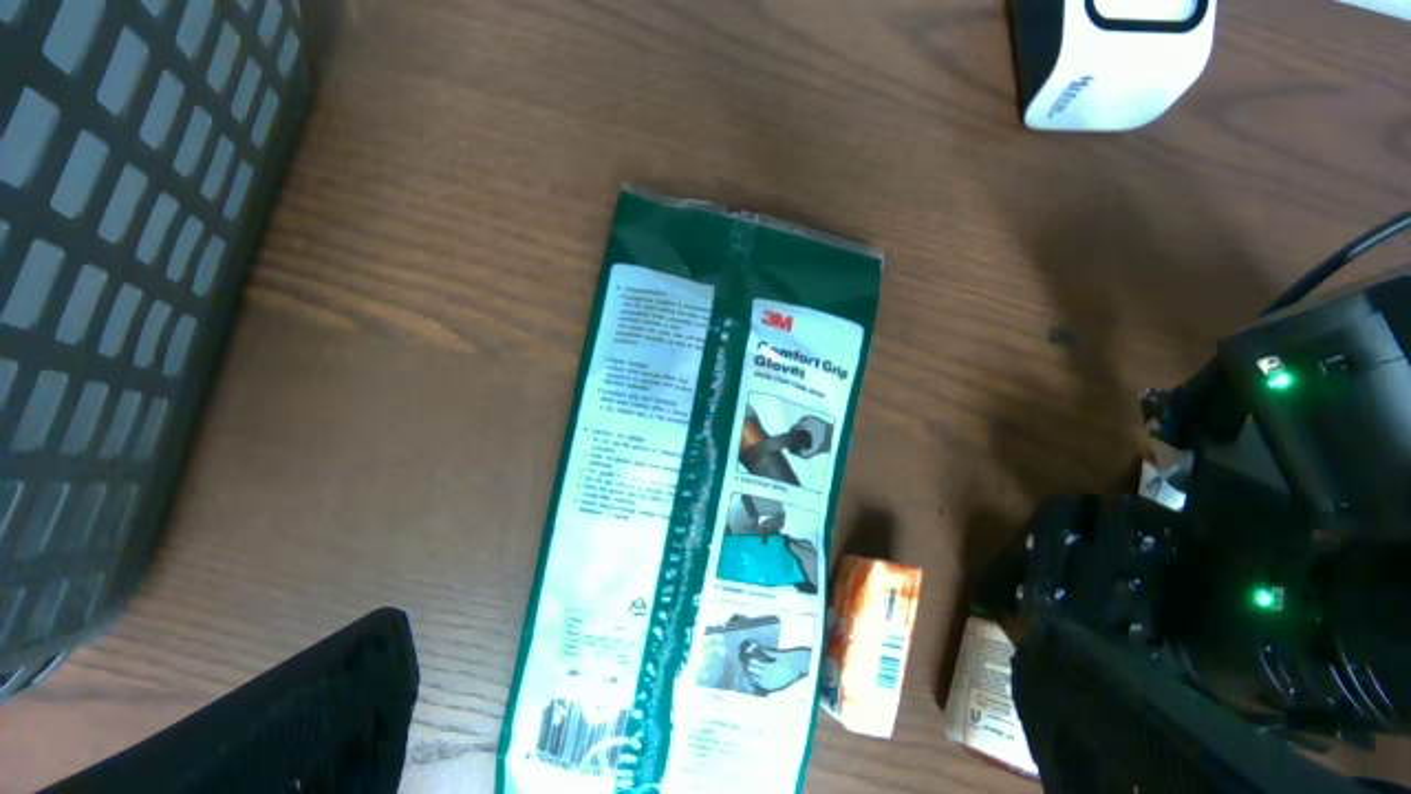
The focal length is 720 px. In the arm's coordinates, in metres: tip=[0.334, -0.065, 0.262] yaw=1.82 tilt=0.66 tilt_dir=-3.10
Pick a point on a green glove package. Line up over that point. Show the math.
Green glove package: pixel (664, 693)
Where the gripper would land: (628, 568)
Error right in the image ≈ 0.016 m
Error up in the image ≈ -0.054 m
Image right, in the arm's axes = (cos(yaw), sin(yaw)) = (cos(1.82), sin(1.82)) = (-0.247, 0.969)
Image up, in the arm's axes = (-sin(yaw), cos(yaw)) = (-0.969, -0.247)
Move = error right · image right + error up · image up = 0.016 · (-0.247, 0.969) + (-0.054) · (-0.969, -0.247) = (0.048, 0.029) m
Goal = tip + move = (0.334, -0.065) + (0.048, 0.029) = (0.382, -0.036) m
Length of the move = √(0.048² + 0.029²) = 0.056 m
Lined up before the move (within 0.02 m)? 0.056 ≥ 0.02, so no
